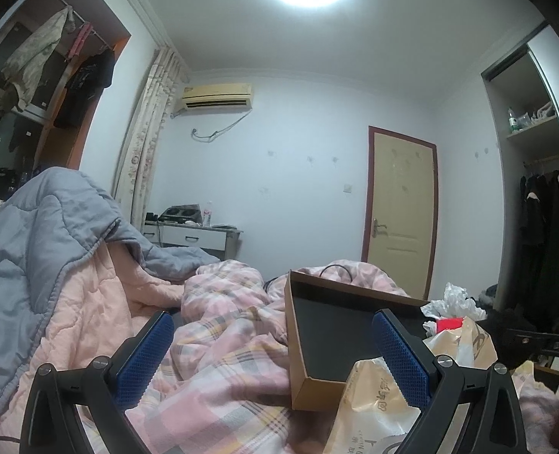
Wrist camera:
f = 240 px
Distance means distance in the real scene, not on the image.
Now find how far the point at (447, 135) is from the point at (120, 185).

I get 2.97 metres.

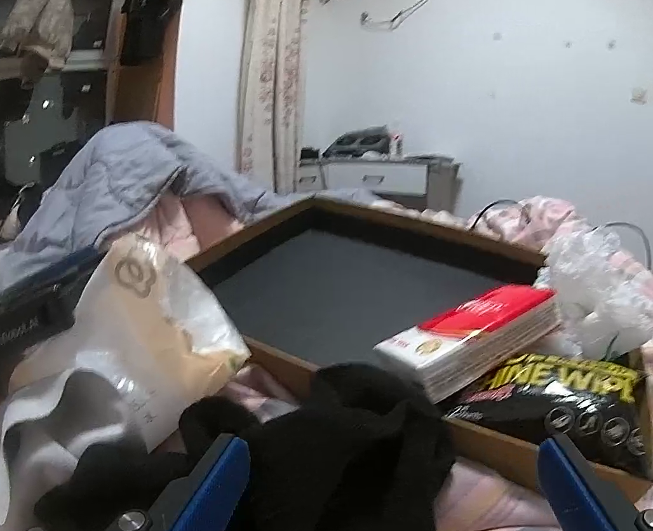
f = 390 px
Now find how far the point at (479, 241) is from the point at (479, 180).

I get 1.80 metres.

